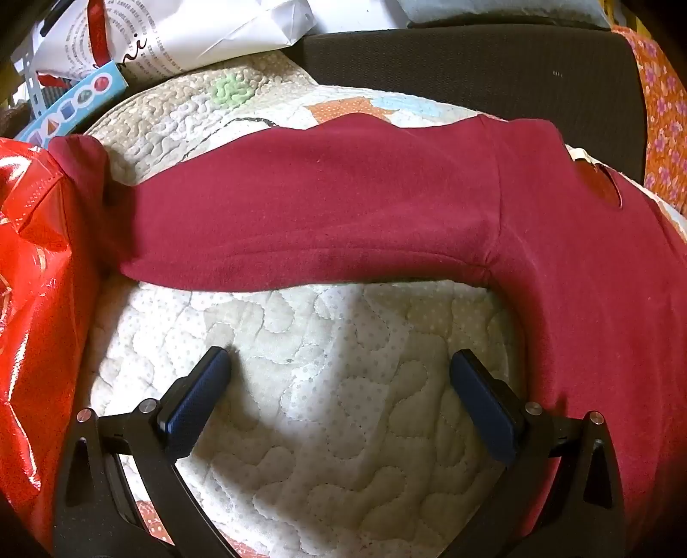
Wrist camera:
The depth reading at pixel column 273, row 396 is 10 centimetres.
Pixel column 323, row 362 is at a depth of 11 centimetres.
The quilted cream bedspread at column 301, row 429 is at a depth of 9 centimetres.
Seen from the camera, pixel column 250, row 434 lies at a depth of 9 centimetres.
